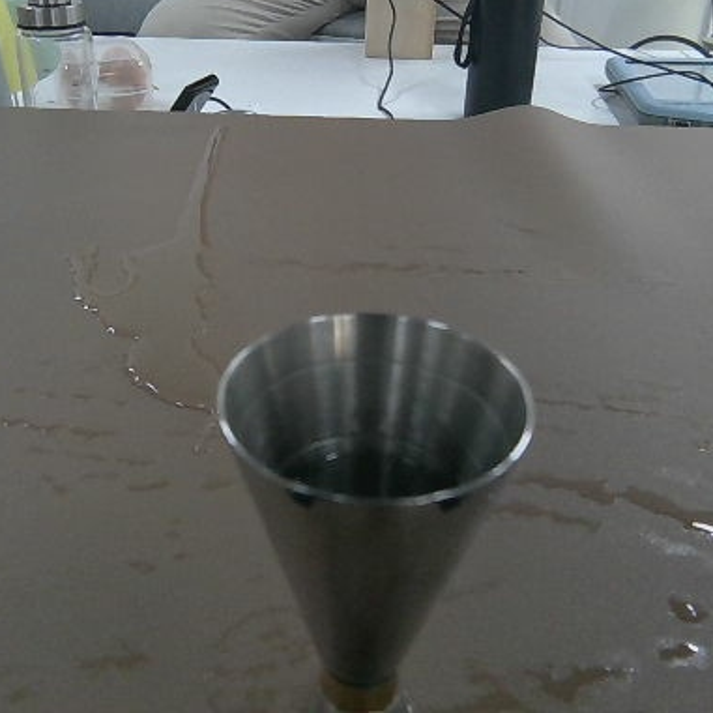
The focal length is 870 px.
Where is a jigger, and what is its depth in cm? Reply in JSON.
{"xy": [373, 427], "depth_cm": 15.3}
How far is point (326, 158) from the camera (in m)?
0.55
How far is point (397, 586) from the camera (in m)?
0.13
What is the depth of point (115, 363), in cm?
34.5
